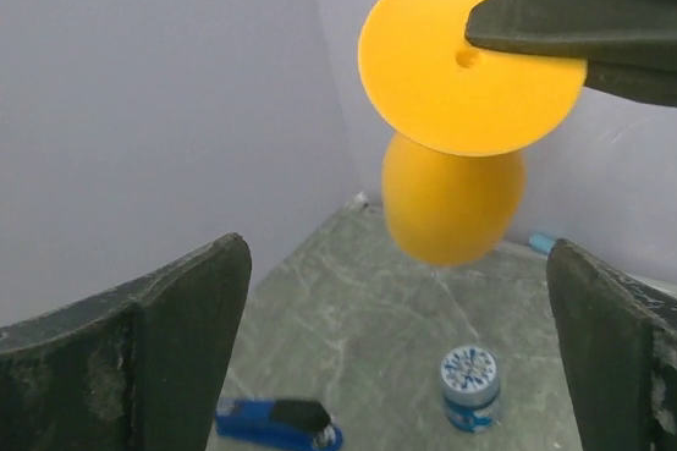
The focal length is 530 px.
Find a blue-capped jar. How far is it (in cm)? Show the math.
Location: (468, 372)
Edges: (469, 346), (469, 432)
Size in the image = 432 - 346 = 86 px
Actual size ≈ 9.0 cm
Distance = focal length × actual size / size in the image = 530 × 9.0 / 86 = 55.5 cm
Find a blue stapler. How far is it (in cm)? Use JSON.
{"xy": [285, 423], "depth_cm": 55.3}
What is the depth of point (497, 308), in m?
0.71
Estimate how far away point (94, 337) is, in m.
0.08
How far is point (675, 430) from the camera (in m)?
0.08
